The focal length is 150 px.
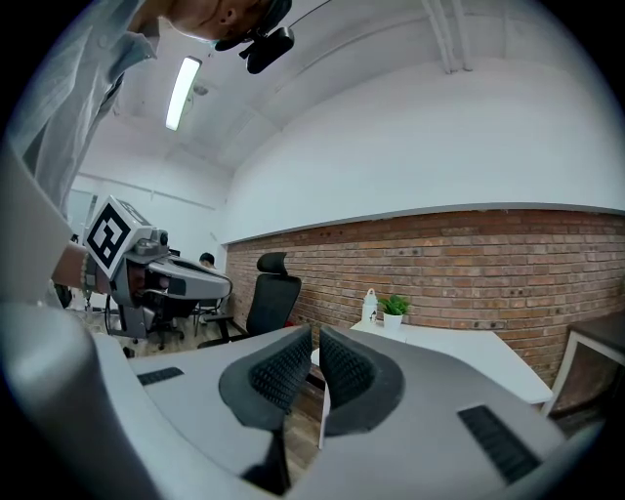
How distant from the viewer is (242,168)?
103.89 inches

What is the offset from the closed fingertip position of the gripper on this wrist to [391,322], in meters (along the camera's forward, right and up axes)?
(0.597, 0.424, -0.335)

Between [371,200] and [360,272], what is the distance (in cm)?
51.3

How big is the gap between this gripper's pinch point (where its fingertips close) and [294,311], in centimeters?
140.2

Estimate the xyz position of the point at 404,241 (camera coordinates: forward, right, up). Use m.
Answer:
(0.884, 0.597, 0.063)

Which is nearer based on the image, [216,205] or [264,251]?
[264,251]

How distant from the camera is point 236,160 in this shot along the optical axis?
2.691 meters

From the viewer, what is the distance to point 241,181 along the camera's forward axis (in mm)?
2500

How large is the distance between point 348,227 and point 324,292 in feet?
1.881

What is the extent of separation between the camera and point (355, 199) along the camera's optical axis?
38.98 inches

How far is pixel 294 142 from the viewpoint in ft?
5.296

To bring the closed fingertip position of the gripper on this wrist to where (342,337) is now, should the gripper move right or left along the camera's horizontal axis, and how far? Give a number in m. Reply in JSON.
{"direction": "right", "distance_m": 0.025}

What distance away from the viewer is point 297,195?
1.389 metres

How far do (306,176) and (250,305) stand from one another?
1.804 meters

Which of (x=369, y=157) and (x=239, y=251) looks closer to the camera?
(x=369, y=157)

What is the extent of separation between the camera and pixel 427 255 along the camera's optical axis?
2.577ft

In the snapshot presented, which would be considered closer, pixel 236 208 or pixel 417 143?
pixel 417 143

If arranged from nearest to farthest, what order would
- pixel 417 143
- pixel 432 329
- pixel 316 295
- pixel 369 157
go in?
pixel 432 329 → pixel 417 143 → pixel 369 157 → pixel 316 295

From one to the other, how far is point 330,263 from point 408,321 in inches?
28.27

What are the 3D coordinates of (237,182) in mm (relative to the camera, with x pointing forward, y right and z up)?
(2650, -1550, 1407)

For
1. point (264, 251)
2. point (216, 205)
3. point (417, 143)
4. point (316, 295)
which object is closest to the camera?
point (417, 143)

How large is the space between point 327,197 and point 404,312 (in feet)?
3.180

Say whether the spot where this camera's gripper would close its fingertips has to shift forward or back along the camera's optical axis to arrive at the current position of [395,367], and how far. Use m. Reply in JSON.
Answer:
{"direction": "back", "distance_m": 0.056}

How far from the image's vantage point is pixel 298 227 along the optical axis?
1321 millimetres

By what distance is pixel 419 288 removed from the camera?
0.786 m

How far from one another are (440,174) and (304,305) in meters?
1.437

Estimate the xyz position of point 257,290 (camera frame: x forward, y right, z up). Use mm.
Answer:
(1304, -529, -366)
